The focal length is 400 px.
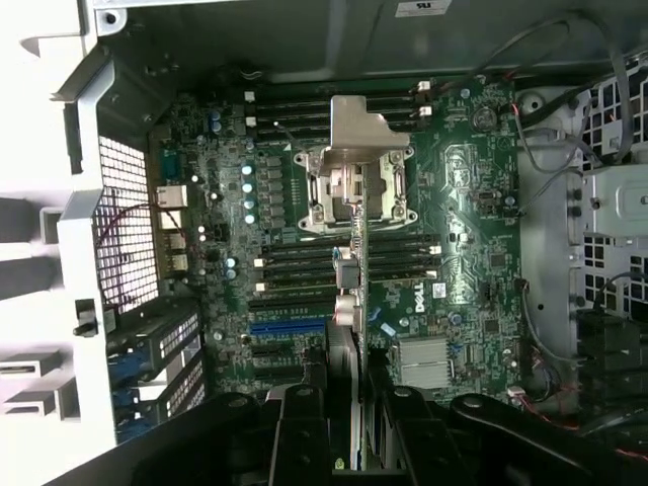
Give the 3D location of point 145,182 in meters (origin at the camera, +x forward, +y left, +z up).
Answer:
(0.299, 0.134, 0.049)

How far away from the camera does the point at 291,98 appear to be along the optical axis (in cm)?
33.4

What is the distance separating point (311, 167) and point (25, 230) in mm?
259

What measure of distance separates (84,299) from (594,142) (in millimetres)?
396

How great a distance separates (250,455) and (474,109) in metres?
0.332

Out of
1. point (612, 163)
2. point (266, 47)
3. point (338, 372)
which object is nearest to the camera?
point (338, 372)

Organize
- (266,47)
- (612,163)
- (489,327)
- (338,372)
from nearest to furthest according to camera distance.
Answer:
(338,372)
(266,47)
(612,163)
(489,327)

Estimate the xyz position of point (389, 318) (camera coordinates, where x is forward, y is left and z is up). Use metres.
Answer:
(0.352, -0.059, -0.062)

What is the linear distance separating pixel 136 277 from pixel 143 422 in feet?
0.310

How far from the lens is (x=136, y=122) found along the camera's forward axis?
0.264 metres

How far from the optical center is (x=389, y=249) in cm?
34.5

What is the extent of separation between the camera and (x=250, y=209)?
34.1cm

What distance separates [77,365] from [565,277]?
1.277ft

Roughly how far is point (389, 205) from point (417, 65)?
0.375ft

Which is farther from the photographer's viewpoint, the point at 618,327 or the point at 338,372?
the point at 618,327

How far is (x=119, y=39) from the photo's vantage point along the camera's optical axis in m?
0.206

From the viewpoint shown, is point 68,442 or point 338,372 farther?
point 68,442

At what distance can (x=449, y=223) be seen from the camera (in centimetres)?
34.7

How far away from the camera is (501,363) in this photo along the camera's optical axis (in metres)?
0.357

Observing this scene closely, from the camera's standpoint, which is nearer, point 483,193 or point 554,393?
point 483,193

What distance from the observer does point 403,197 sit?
343 millimetres

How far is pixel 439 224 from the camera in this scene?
0.347 meters

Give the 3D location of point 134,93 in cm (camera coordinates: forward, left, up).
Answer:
(23.8, 11.4, 9.3)
